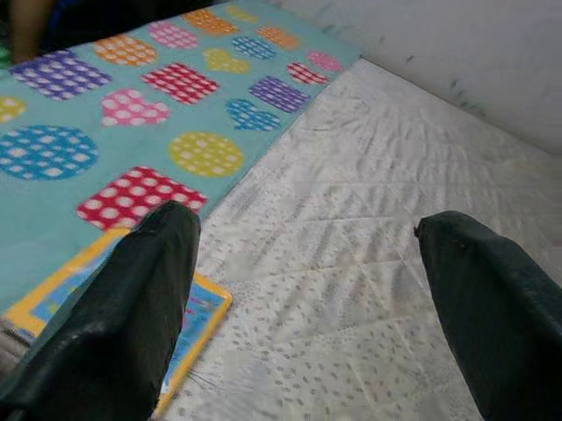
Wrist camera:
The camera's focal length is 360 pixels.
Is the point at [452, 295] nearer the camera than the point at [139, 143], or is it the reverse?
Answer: the point at [452, 295]
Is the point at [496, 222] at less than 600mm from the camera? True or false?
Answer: false
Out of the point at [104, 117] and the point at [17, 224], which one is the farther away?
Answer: the point at [104, 117]
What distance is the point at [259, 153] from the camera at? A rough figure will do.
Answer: around 718mm
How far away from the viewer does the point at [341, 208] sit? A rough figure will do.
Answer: around 674mm
